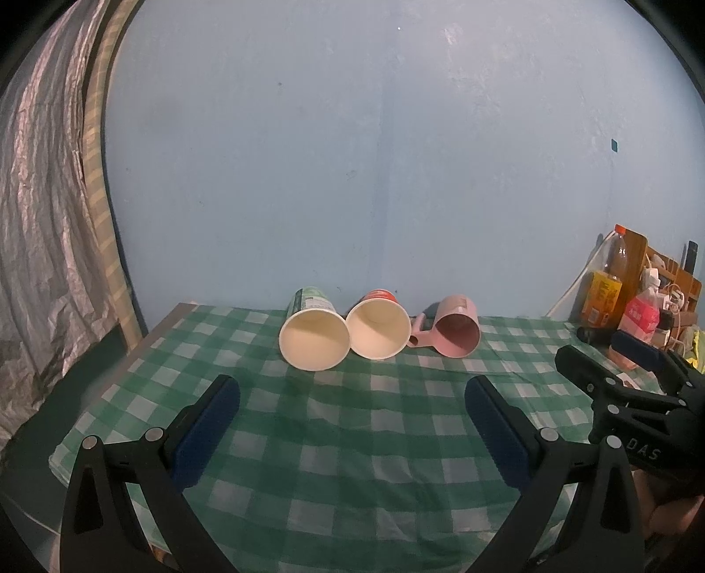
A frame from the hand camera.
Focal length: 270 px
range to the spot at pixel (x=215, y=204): 43 centimeters
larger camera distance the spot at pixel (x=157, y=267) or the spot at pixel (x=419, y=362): the spot at pixel (x=157, y=267)
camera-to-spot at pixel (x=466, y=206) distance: 41 centimeters
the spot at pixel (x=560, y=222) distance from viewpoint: 42 centimeters
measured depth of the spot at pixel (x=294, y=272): 48 centimeters
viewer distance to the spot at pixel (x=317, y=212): 43 centimeters
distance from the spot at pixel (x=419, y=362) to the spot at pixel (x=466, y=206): 27 centimeters
